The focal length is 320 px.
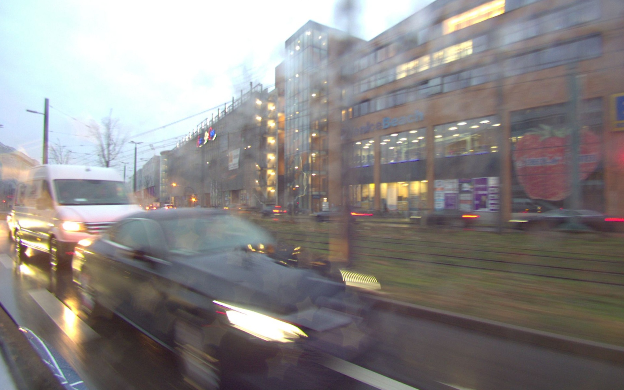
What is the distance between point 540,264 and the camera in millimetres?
8602

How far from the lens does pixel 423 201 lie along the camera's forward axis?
1802 centimetres

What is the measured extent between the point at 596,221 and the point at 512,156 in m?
17.1

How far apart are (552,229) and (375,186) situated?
26137mm

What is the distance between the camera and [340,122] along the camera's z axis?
19.5ft

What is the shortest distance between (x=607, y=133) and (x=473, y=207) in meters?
12.0

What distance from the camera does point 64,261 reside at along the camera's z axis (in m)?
7.42

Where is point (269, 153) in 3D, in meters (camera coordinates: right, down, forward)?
(-7.12, -7.26, 60.69)

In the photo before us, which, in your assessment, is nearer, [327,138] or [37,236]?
[37,236]

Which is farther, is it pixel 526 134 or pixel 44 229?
pixel 526 134

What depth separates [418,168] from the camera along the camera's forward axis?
18.2 meters

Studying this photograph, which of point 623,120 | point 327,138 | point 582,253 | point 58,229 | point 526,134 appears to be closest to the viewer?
point 58,229

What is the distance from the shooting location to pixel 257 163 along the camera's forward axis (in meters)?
62.0

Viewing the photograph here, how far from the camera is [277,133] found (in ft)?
202

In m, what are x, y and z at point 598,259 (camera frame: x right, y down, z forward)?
(8.26, 1.80, 9.19)

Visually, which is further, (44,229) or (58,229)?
(44,229)

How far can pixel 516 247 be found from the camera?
40.5 ft

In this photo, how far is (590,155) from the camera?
27468 mm

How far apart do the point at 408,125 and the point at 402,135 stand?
2.28m

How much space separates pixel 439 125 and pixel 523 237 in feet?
80.3

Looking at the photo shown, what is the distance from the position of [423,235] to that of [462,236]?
1.80 m

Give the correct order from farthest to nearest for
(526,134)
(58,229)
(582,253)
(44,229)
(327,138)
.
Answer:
(327,138) → (526,134) → (582,253) → (44,229) → (58,229)

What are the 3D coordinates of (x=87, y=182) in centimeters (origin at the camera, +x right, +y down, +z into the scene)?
(-578, -29, 851)
